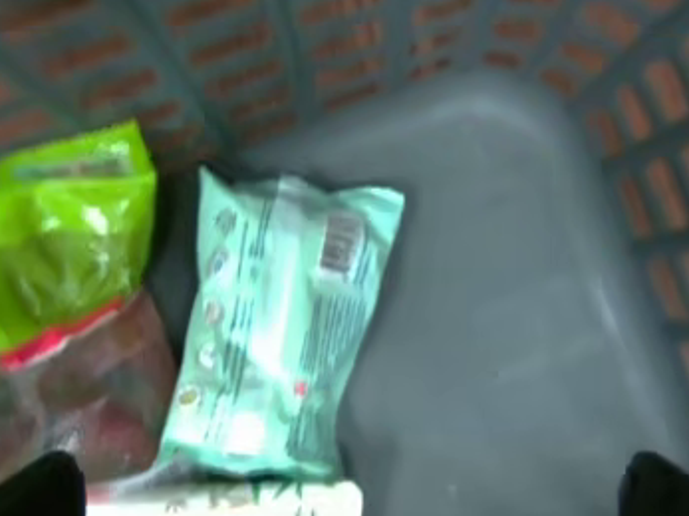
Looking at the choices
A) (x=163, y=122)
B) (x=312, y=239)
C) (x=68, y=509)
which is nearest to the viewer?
(x=68, y=509)

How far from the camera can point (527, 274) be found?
27.9 centimetres

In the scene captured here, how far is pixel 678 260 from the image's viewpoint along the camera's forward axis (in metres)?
0.245

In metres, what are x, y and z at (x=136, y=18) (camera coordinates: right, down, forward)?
(-0.053, -0.061, 0.163)

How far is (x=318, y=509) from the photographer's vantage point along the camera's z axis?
254mm

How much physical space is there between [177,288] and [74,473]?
0.640 ft

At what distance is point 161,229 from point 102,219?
0.157 feet

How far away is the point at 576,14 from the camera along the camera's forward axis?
22.5 centimetres

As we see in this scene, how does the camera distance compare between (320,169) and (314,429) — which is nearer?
(314,429)

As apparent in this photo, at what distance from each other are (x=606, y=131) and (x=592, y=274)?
0.061 m

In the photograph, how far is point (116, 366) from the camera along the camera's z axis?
0.242 metres

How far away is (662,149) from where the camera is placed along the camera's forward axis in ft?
0.760

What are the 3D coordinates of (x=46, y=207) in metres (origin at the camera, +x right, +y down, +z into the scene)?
(-0.107, -0.018, 0.232)

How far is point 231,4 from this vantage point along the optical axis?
17.1 centimetres

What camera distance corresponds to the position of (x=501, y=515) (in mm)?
271

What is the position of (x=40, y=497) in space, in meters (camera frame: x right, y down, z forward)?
(-0.039, 0.031, 0.083)

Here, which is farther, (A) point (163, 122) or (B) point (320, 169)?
(B) point (320, 169)

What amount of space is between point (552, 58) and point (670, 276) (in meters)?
0.097

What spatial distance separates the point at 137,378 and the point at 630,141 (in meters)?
0.210

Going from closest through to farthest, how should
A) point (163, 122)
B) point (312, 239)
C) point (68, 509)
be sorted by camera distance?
point (68, 509) < point (163, 122) < point (312, 239)

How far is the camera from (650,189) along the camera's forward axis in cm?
24.7

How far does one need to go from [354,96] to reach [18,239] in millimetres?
137
